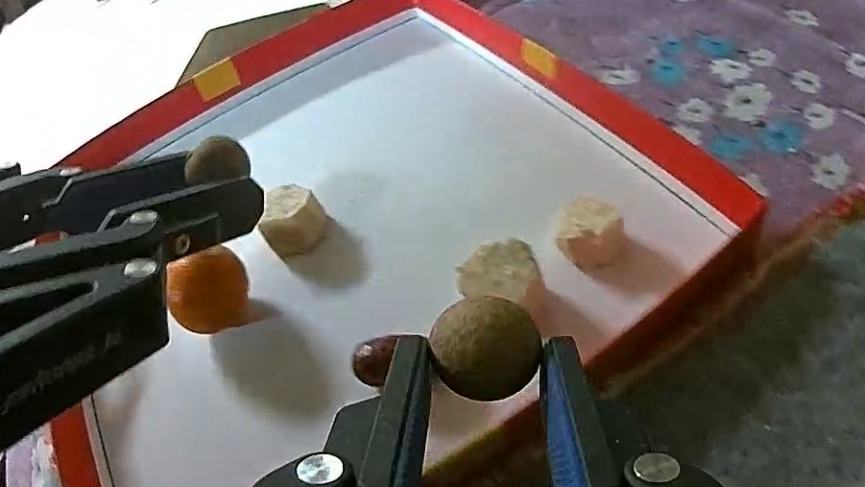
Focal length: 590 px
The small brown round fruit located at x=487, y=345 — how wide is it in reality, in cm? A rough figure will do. Roughly 2 centimeters.
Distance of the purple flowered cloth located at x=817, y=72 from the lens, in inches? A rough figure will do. About 11 inches.
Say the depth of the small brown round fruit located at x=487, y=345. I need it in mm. The depth is 114 millimeters.
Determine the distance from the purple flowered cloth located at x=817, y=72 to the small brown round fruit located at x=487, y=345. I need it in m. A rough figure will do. Estimated: 0.27 meters.
